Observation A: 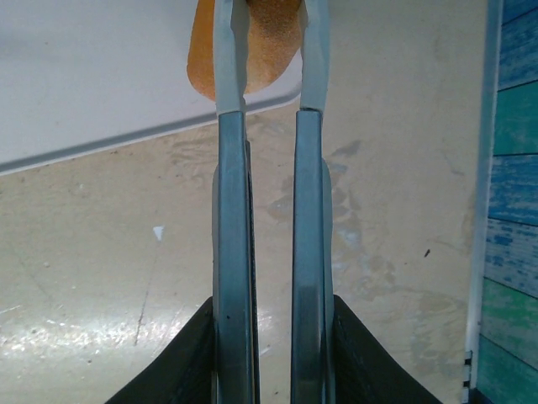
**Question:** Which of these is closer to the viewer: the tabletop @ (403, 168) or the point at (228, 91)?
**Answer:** The point at (228, 91).

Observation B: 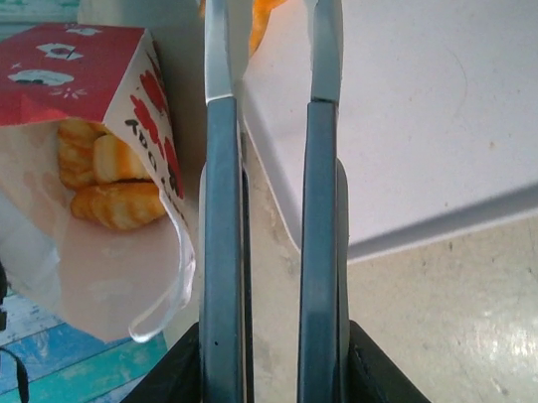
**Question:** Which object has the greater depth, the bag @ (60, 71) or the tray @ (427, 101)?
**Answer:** The bag.

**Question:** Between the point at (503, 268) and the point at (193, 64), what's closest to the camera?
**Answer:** The point at (503, 268).

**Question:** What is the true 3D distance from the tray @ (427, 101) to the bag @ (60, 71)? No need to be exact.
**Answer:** 26 centimeters.

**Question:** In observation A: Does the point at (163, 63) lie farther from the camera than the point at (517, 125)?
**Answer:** Nope.

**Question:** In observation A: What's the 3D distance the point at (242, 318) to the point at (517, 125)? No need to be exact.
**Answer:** 44 centimeters.

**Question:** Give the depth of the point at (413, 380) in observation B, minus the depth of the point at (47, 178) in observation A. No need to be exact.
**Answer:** -4 centimeters.

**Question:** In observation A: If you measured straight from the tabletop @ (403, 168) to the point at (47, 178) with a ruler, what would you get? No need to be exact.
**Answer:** 34 centimeters.

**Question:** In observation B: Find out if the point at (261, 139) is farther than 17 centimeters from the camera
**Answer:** Yep.

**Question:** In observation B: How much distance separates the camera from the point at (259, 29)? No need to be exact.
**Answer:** 27 centimeters.

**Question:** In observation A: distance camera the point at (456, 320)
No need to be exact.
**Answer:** 38 centimeters.

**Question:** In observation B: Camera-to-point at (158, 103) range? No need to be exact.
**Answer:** 36 centimeters.

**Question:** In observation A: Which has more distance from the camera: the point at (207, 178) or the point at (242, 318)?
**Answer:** The point at (207, 178).

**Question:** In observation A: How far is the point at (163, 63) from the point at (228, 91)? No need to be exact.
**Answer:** 23 centimeters.

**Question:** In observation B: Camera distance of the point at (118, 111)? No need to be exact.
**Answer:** 26 centimeters.

